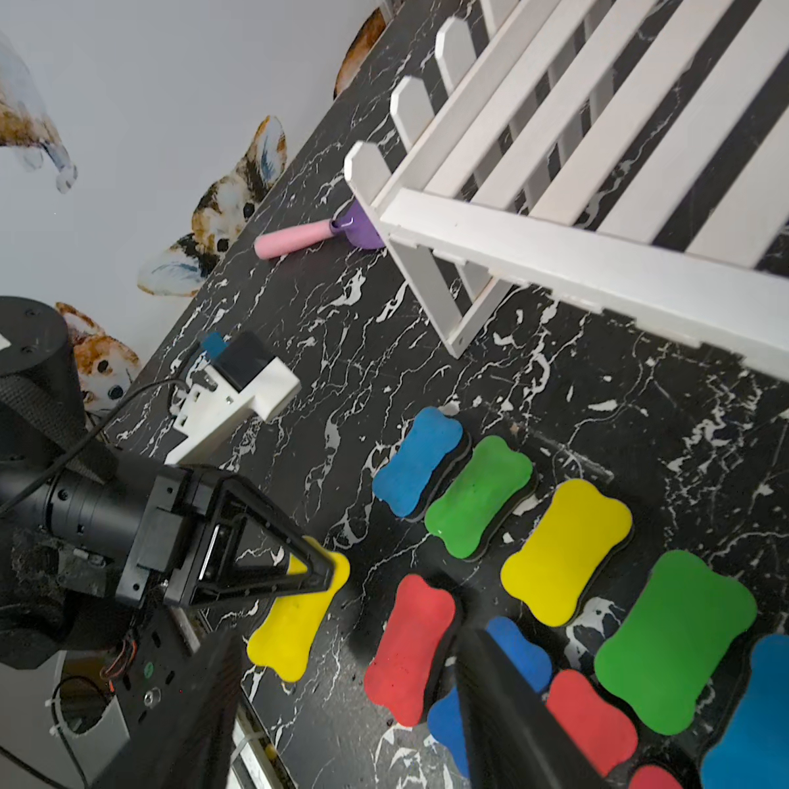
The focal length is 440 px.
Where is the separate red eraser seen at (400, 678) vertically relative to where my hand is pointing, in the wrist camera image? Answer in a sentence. From the hand camera's perspective, the separate red eraser seen at (400, 678) is offset from the gripper centerline by 15.9 cm down.
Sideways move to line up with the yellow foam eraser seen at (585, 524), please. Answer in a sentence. The TCP must translate sideways to align with the yellow foam eraser seen at (585, 524), by 12.4 cm to the right.
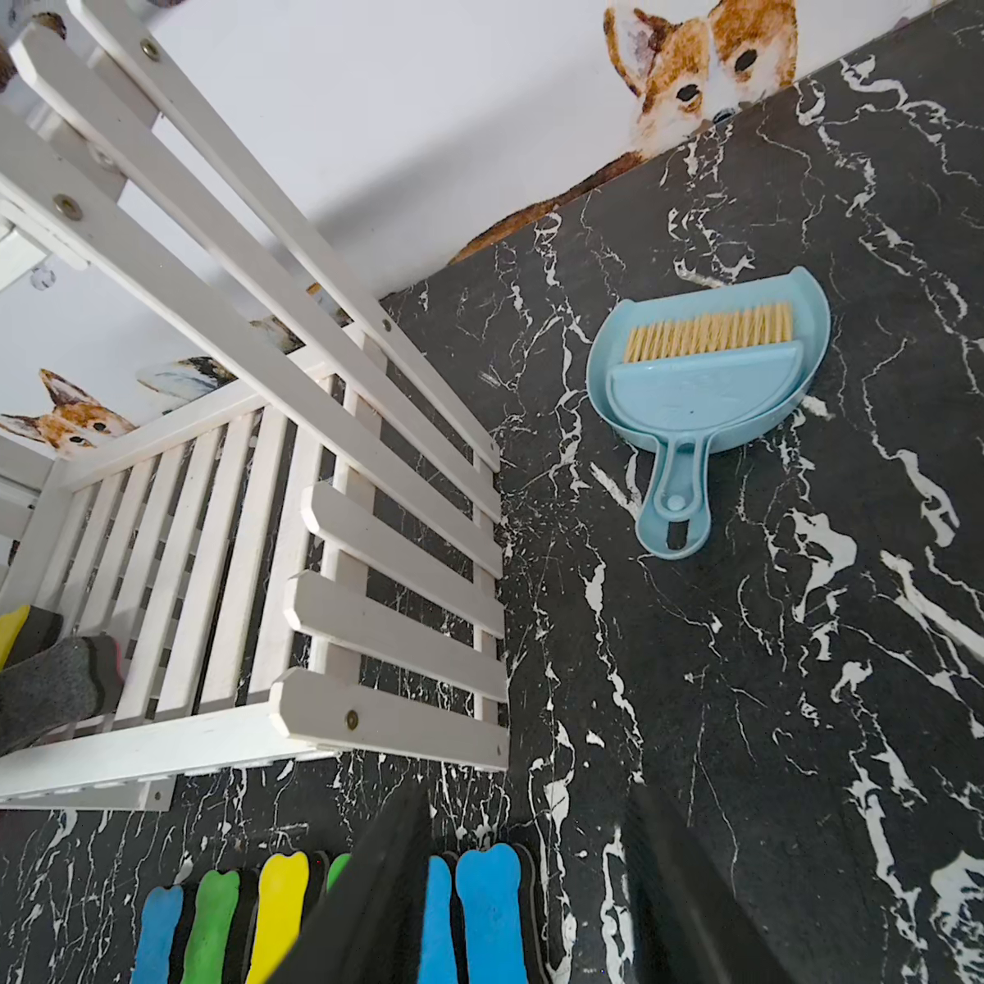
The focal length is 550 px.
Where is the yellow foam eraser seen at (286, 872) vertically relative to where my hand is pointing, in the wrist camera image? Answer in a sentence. From the hand camera's perspective, the yellow foam eraser seen at (286, 872) is offset from the gripper centerline by 24.4 cm down.
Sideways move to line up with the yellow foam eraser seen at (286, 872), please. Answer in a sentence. The TCP must translate sideways to align with the yellow foam eraser seen at (286, 872), by 14.5 cm to the left.
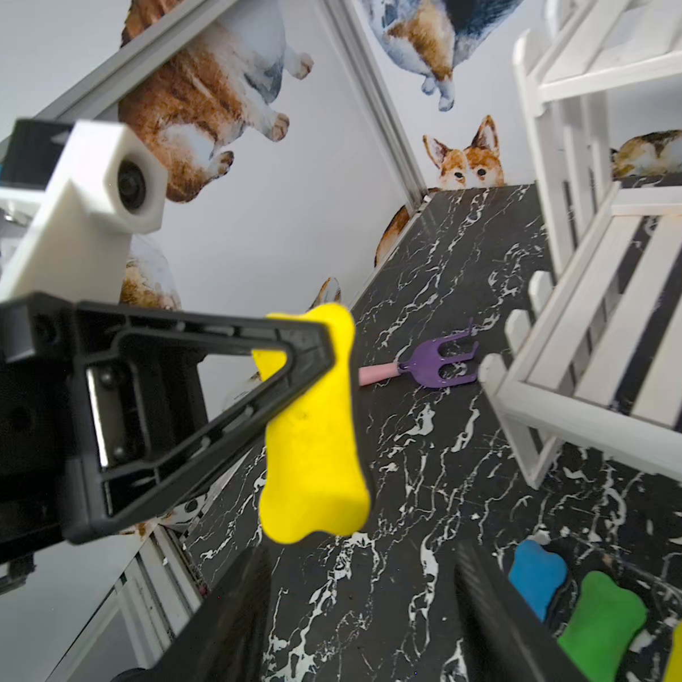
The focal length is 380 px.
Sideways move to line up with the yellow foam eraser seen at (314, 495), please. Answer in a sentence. The TCP must translate sideways to align with the yellow foam eraser seen at (314, 495), by 1.8 cm to the left.
